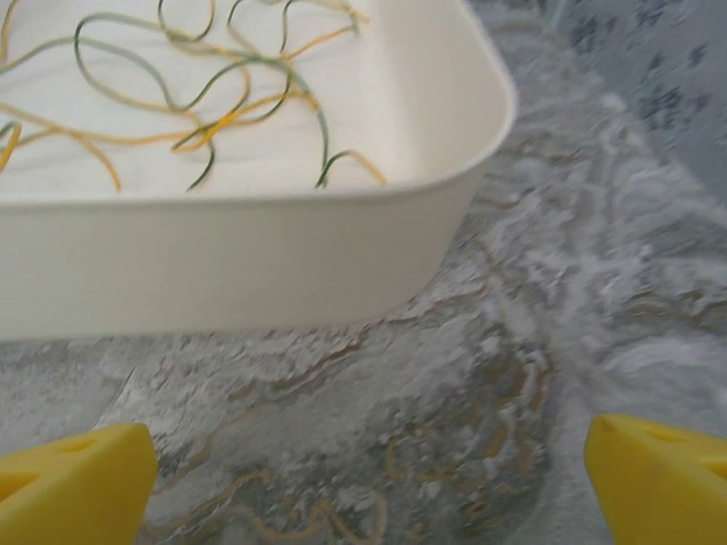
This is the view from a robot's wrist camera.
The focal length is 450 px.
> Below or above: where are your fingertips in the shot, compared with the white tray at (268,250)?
below
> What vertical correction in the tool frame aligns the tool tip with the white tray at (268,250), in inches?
1.0 in up
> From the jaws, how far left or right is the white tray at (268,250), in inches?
1.1 in to the left
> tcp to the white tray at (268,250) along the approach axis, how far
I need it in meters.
roughly 0.041 m
